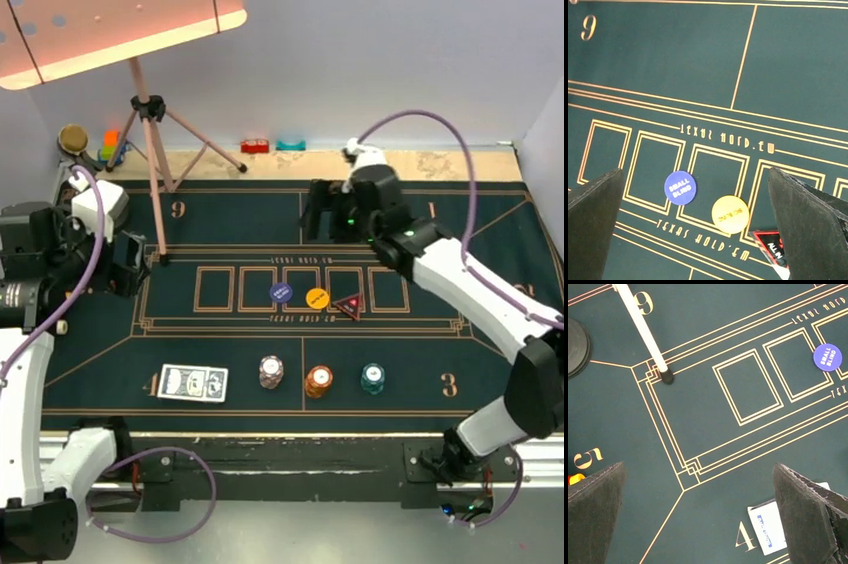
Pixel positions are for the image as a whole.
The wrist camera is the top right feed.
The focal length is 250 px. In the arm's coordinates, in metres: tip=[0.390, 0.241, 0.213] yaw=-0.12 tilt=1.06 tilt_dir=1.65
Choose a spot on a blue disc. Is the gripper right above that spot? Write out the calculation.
Blue disc: at (680, 187)
Where the gripper would land: (743, 193)
Gap right in the image ≈ -0.087 m
Gap up in the image ≈ 0.009 m
Image right, in the arm's axes = (cos(yaw), sin(yaw)) = (cos(-0.12), sin(-0.12)) = (0.993, -0.120)
Image up, in the arm's axes = (-sin(yaw), cos(yaw)) = (0.120, 0.993)
Move = gap right * image right + gap up * image up = -0.087 * (0.993, -0.120) + 0.009 * (0.120, 0.993) = (-0.085, 0.019) m
Target = tip + move = (0.390, 0.241) + (-0.085, 0.019) = (0.305, 0.260) m
Length of the move = sqrt((-0.085)^2 + 0.019^2) = 0.087 m
Lined up (within 0.02 m)? 0.087 >= 0.02, so no
